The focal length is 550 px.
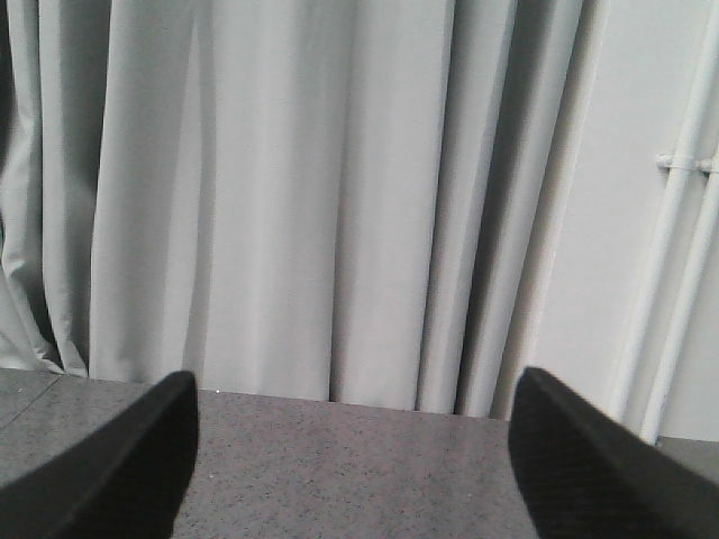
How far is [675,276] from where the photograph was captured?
2.125 feet

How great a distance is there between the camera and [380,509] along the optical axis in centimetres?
50.4

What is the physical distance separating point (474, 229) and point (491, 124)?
4.76 inches

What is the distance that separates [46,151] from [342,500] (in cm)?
46.8

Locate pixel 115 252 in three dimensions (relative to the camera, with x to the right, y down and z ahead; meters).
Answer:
(-0.281, -0.006, 0.625)

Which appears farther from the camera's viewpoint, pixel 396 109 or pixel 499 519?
pixel 396 109

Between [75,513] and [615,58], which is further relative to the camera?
[615,58]

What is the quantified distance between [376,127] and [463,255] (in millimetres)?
179

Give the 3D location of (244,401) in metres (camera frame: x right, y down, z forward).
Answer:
(-0.143, 0.172, 0.658)

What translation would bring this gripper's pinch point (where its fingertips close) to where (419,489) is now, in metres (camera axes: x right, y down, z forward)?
(0.054, 0.194, 0.423)

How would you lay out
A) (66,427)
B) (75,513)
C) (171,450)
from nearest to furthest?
(75,513) < (171,450) < (66,427)

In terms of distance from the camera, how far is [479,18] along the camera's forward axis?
596 mm

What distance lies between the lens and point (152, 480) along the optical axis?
0.288 feet

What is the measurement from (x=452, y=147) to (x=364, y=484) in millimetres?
372

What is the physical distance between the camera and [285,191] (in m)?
0.626

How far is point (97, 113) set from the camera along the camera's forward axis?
61.1 cm

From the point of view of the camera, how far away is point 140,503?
8.4 cm

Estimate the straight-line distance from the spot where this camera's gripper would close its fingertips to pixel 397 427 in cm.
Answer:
55.6

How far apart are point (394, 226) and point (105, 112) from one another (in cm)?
33.8

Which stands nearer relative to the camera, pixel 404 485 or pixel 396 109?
pixel 404 485

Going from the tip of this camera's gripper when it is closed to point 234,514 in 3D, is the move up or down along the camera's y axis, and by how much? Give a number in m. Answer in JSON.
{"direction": "down", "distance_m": 0.187}

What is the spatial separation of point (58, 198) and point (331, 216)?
0.296 metres

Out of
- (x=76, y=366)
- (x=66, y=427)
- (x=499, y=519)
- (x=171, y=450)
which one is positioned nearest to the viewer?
(x=171, y=450)

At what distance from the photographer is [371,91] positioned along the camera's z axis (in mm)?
618

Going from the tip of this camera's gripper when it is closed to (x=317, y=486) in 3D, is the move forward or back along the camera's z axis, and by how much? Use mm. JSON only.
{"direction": "forward", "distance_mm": 405}

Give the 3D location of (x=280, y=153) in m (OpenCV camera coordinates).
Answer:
(-0.094, -0.117, 0.618)

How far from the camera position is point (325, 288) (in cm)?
66.1
